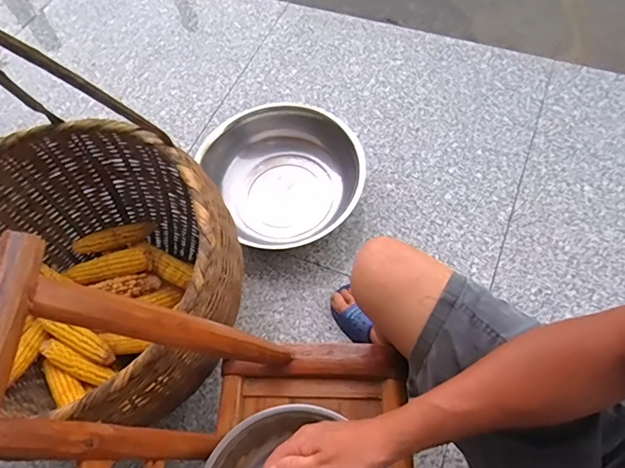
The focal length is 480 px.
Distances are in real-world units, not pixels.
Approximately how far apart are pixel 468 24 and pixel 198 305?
1.384m

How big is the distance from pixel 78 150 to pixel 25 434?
0.667 meters

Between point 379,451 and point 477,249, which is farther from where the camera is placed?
point 477,249

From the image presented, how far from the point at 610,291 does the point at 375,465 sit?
0.777 metres

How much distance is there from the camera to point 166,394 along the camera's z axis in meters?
0.649

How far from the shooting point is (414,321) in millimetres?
497

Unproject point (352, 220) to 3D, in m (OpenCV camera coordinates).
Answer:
(0.094, -0.031, 1.106)

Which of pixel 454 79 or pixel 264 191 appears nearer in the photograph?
pixel 264 191

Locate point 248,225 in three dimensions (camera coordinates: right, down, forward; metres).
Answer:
(-0.149, -0.019, 1.106)

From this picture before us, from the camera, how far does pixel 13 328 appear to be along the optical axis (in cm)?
37.8

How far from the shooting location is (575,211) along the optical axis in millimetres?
1068

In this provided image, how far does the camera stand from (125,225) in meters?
1.010

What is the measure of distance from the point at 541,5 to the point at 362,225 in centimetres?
105.3

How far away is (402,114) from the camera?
4.074 ft

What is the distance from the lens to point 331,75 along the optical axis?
1332 mm

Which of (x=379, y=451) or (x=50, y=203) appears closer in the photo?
(x=379, y=451)

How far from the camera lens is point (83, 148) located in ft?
2.983

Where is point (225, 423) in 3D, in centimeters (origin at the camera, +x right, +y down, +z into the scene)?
(-11.6, 25.3, 63.5)

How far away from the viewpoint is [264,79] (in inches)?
52.91

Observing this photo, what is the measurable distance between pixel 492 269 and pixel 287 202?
1.593 ft

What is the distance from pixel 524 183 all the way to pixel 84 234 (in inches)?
39.28

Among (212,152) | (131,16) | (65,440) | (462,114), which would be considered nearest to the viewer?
(65,440)

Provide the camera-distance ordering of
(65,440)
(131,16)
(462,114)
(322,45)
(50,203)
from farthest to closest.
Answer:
1. (131,16)
2. (322,45)
3. (462,114)
4. (50,203)
5. (65,440)
